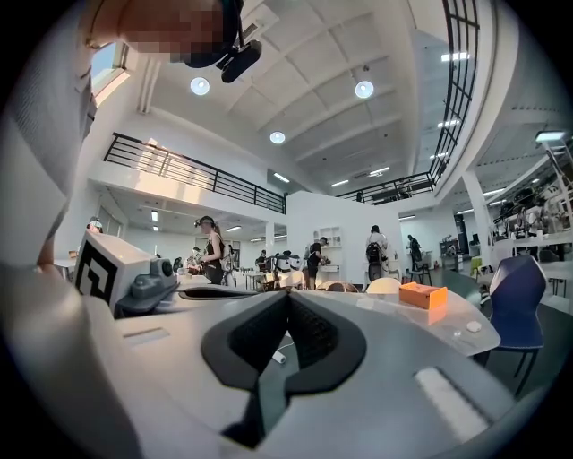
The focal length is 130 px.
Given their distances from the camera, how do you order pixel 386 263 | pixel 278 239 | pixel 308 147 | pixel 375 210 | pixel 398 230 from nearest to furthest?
pixel 386 263
pixel 398 230
pixel 375 210
pixel 308 147
pixel 278 239

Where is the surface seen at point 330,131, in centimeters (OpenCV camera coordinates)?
(176.6, -411.0, 505.0)

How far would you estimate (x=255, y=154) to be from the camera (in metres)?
4.991

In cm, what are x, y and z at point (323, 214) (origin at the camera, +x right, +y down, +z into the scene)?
(111.4, -37.5, 440.5)

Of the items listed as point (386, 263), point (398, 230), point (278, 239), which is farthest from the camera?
point (278, 239)

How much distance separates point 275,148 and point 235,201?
11.750ft

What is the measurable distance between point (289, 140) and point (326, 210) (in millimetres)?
3825

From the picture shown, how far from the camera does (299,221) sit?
5.012m

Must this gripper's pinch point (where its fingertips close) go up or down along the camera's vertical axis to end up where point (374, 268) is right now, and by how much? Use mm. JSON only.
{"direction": "down", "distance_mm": 860}

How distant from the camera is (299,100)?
12.426 feet

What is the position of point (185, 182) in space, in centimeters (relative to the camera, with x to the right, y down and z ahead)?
(-281.1, -117.4, 302.6)

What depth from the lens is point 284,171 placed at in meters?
6.194

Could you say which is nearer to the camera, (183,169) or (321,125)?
(183,169)

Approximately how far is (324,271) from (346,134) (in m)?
5.691

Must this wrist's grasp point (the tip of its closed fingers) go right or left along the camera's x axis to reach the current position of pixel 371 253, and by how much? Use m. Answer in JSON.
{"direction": "right", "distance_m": 1.793}

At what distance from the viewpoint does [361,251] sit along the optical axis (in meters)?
3.508

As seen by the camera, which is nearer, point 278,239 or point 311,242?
point 311,242

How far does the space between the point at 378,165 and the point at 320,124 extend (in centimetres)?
428.2

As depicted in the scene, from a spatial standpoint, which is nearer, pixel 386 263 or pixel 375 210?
pixel 386 263

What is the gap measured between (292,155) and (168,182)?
227.33 inches

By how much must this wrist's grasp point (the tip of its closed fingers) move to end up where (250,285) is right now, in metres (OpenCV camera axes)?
(-1.266, 1.850, 3.920)

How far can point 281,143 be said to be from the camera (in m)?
5.830

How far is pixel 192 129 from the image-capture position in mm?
3172

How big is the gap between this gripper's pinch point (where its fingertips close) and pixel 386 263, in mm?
3318

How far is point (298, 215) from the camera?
5.096 meters

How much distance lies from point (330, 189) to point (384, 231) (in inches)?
256.52

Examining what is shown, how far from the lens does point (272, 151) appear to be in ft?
18.708
